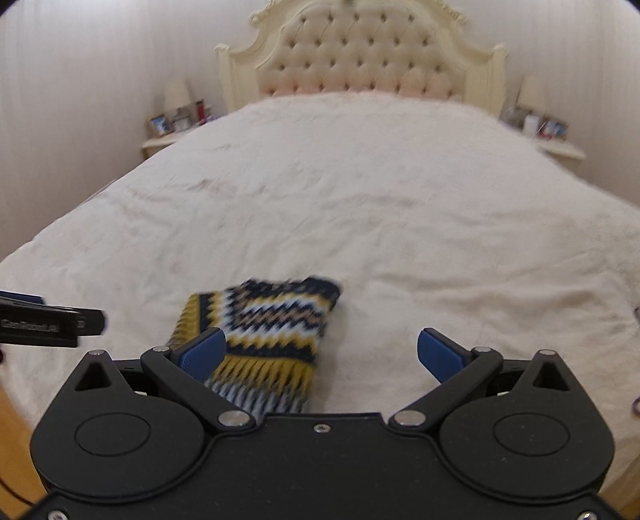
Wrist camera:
> Camera-to-surface at (319,18) range? A rough figure will do.
about 49 in
> What's the distance from my viewpoint to the tufted headboard at (360,56)? A rough figure will do.
about 55 in
> The surface at (373,102) or the surface at (407,138): which one is farther away from the camera?
the surface at (373,102)
> How far off is the surface at (298,205) from whoever took this picture? A rough figure will do.
about 26 in
